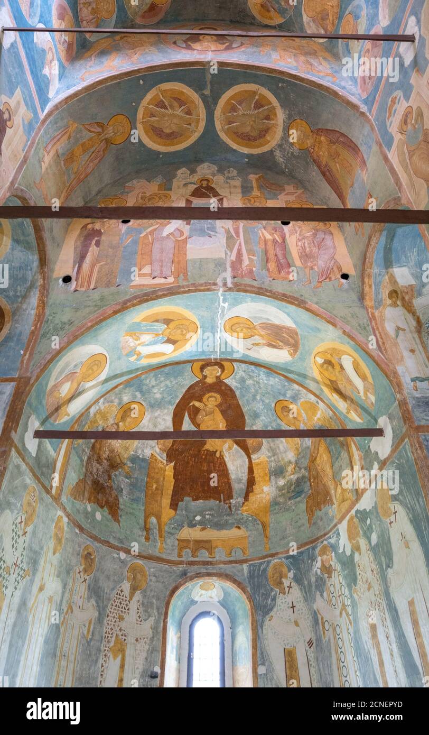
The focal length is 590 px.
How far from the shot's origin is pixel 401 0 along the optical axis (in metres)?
7.79

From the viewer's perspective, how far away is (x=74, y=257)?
32.4 feet

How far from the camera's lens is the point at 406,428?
9039 millimetres

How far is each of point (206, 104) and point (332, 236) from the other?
3.05 m

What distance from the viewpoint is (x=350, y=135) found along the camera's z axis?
30.4 feet

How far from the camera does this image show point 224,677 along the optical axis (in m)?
12.8

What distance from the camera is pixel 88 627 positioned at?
39.8ft

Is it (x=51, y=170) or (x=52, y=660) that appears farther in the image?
(x=52, y=660)

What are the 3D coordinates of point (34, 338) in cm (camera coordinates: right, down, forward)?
(-289, -47, 947)

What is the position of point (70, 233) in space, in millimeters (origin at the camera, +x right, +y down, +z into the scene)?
(-2461, -2281, 10062)

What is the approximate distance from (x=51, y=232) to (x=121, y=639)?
337 inches

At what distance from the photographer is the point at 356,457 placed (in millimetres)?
11516

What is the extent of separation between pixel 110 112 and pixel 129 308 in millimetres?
3187

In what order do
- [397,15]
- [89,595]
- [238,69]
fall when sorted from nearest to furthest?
[397,15] < [238,69] < [89,595]

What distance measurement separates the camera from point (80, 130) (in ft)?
31.1

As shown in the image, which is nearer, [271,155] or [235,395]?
[271,155]

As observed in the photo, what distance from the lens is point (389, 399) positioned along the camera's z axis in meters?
9.60

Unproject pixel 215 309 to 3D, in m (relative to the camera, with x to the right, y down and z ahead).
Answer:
(0.02, -1.07, 10.87)

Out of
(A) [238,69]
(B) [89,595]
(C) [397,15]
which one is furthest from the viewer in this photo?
(B) [89,595]

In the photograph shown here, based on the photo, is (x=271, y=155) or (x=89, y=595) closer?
(x=271, y=155)

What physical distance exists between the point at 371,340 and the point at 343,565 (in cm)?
502

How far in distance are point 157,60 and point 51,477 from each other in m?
7.51

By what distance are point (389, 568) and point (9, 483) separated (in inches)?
250
